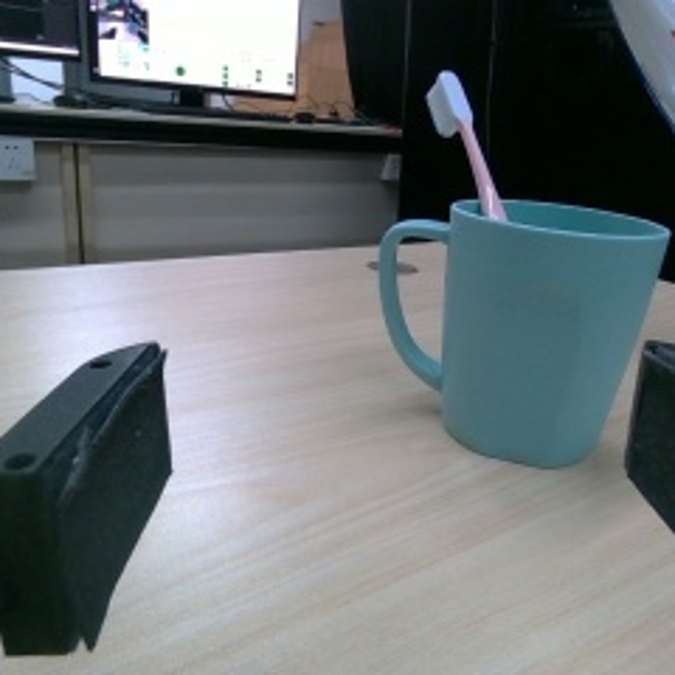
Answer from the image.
> Looking at the light blue mug at (555,271), would the wall socket at (4,156) have to come closer to the camera or go farther from it to end up there?
A) farther
B) closer
B
> As the image shows it, is the wall socket at (4,156) left or right of the light blue mug at (555,271)?
A) left
B) right
A
> Would the robot find the light blue mug at (555,271) narrow enough for its fingers, which open to 20 centimeters?
A) Yes
B) No
A
> For reaching the wall socket at (4,156), does the light blue mug at (555,271) go up or down in the picture?
A) up
B) down
A
